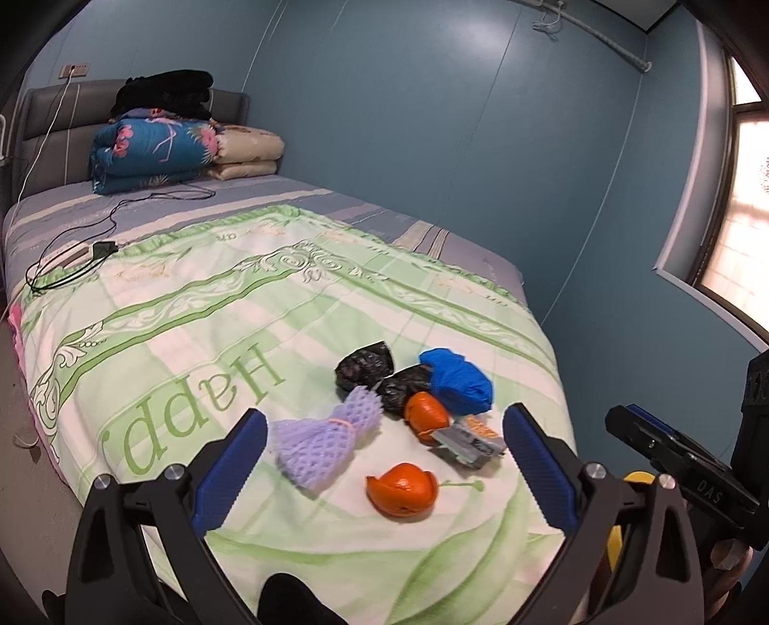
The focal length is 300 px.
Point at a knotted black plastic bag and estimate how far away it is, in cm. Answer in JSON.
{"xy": [366, 365], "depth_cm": 34.1}
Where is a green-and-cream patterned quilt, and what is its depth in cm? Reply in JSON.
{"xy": [212, 319], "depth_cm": 38.2}
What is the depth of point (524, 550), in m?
0.21
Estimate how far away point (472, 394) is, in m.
0.34
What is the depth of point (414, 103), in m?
1.39
